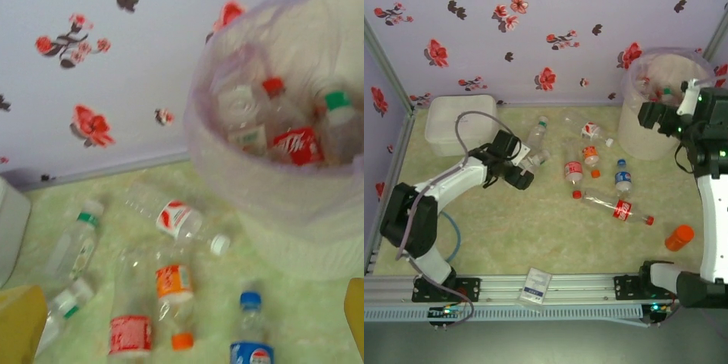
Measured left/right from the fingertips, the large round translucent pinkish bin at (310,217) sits 8.6cm to the right.
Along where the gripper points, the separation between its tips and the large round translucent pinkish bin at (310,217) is 11.5cm.
